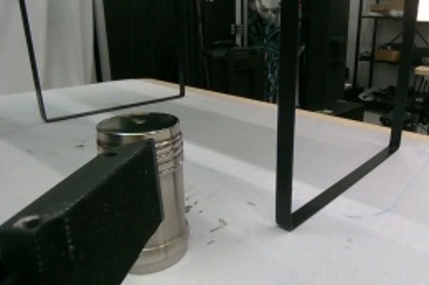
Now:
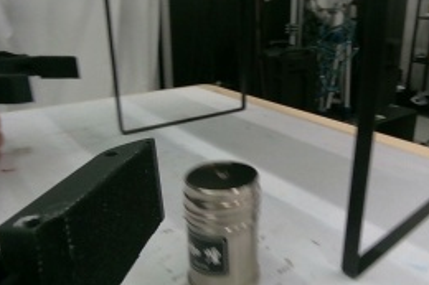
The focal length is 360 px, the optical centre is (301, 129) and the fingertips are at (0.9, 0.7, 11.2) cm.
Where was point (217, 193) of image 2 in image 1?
[132, 134]
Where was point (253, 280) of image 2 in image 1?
[180, 236]
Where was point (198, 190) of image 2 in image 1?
[111, 134]
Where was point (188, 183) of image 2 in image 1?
[100, 128]
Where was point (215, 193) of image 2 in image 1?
[130, 134]
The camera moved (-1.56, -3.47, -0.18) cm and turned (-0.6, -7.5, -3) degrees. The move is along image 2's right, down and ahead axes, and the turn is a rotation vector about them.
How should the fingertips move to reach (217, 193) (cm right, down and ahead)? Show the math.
Match in image 1: (132, 134)
Lens distortion: small
Without the rotation = (132, 134) rotated by (0.6, 7.5, 3) degrees = (187, 123)
Disparity in y = 123 − 193 = -70 px
Pixels from centre = 123 − 129 = -6 px
Depth = (focal length × move down − pixels from centre × move ahead) ÷ disparity = (360 × (-3.47) − (-6) × (-0.18)) ÷ (-70) = (-1249.2 − 1.08) ÷ (-70) = -1250.28 ÷ (-70) = 17.9 cm
Right of the camera = (x − centre x) × depth ÷ focal length = (217 − 301) × 17.9 ÷ 360 = -4.2 cm
Down from the camera = (y − centre y) × depth ÷ focal length = (193 − 129) × 17.9 ÷ 360 = 3.2 cm
Offset = (right, down, depth) − fingertips = (-4.2, 3.2, 17.9) − (0.9, 0.7, 11.2) = (-5.1, 2.5, 6.7) cm
If I closed now, would that point be between the fingertips? no
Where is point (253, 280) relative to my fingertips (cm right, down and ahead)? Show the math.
Match in image 1: (180, 236)
Lens distortion: small
Without the rotation = (180, 236) rotated by (0.6, 7.5, 3) degrees = (226, 223)
Disparity in y = 223 − 280 = -57 px
Pixels from centre = 223 − 129 = 94 px
Depth = (focal length × move down − pixels from centre × move ahead) ÷ disparity = (360 × (-3.47) − 94 × (-0.18)) ÷ (-57) = (-1249.2 − (-16.92)) ÷ (-57) = -1232.28 ÷ (-57) = 21.6 cm
Right of the camera = (x − centre x) × depth ÷ focal length = (253 − 301) × 21.6 ÷ 360 = -2.9 cm
Down from the camera = (y − centre y) × depth ÷ focal length = (280 − 129) × 21.6 ÷ 360 = 9.1 cm
Offset = (right, down, depth) − fingertips = (-2.9, 9.1, 21.6) − (0.9, 0.7, 11.2) = (-3.8, 8.4, 10.4) cm
If I closed now, would that point be between the fingertips? no
